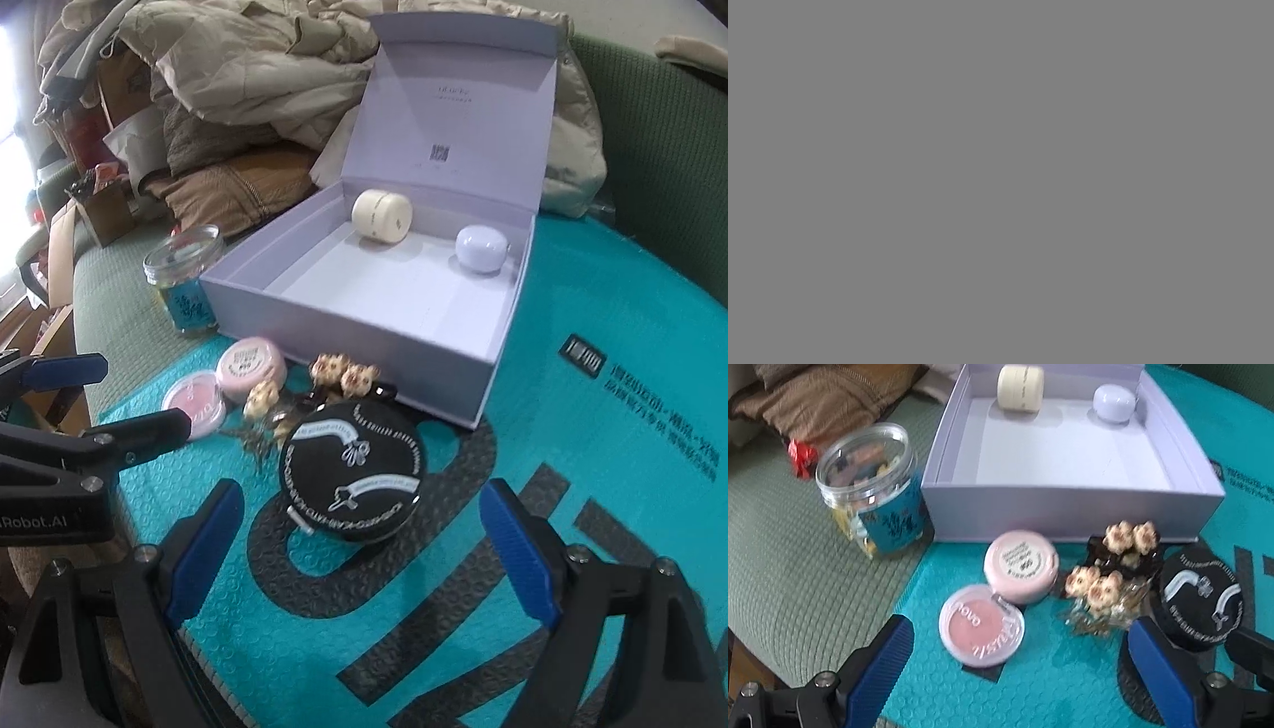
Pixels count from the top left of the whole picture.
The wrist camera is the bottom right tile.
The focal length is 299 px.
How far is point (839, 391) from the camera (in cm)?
27.1
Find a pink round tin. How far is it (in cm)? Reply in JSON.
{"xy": [1022, 571], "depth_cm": 18.6}
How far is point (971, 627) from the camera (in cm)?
17.7
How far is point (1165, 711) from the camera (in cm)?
7.3
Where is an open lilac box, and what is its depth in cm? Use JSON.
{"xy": [1070, 503], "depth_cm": 19.1}
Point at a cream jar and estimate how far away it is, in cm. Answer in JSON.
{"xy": [1020, 385], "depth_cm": 28.3}
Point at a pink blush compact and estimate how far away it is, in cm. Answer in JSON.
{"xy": [981, 632], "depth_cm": 17.5}
